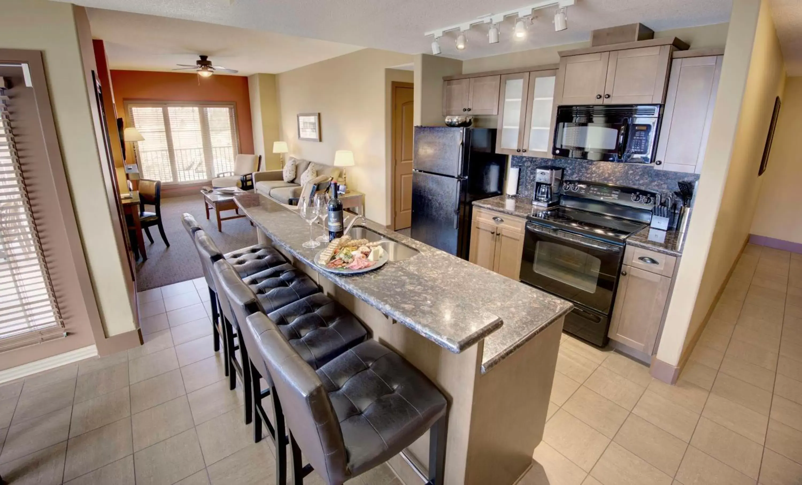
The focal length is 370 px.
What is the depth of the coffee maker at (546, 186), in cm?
336.3
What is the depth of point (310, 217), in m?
2.020
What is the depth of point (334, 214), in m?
1.974
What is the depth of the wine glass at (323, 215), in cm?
205.5
